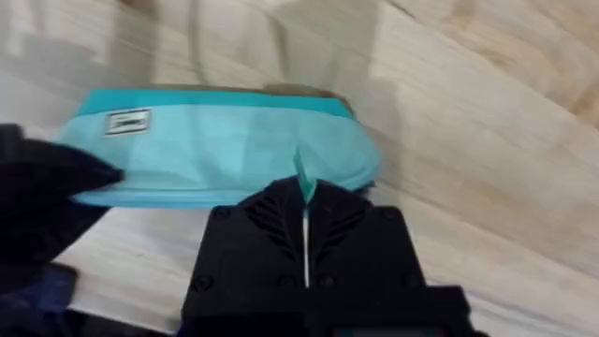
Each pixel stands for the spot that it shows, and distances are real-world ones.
The point at (211, 124) and the point at (502, 250) are 34 cm apart.
Looking through the camera, the point at (502, 250) is about 38 cm away.
The point at (211, 124) appears at a camera distance of 25 cm.
